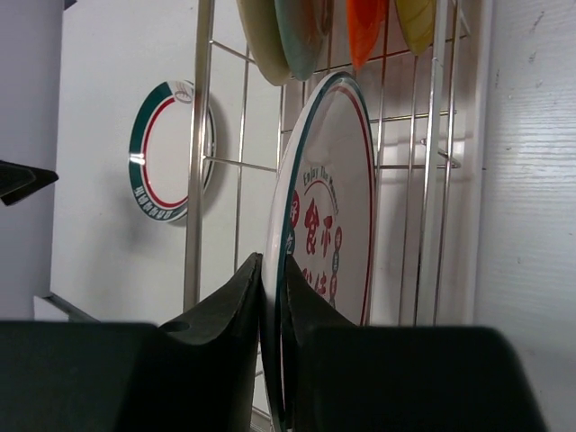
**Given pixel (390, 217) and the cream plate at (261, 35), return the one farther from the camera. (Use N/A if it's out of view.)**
Pixel (390, 217)

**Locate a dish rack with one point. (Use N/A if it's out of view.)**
(199, 136)

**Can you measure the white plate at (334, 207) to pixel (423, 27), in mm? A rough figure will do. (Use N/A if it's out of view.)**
Approx. 117 millimetres

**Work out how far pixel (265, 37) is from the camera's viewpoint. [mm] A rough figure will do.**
Approx. 242 millimetres

